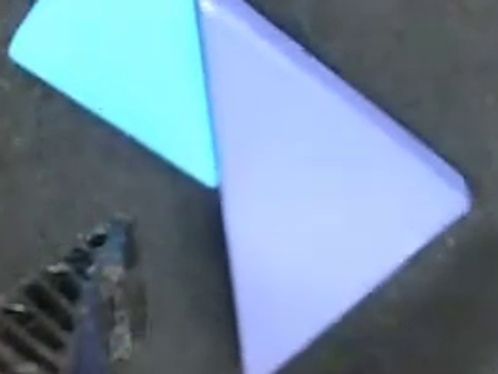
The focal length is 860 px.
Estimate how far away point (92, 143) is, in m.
0.129
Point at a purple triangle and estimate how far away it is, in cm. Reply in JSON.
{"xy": [310, 171], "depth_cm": 12.4}
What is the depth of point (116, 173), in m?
0.131
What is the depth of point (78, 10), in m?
0.112
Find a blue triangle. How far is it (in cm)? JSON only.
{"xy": [118, 25], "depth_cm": 11.3}
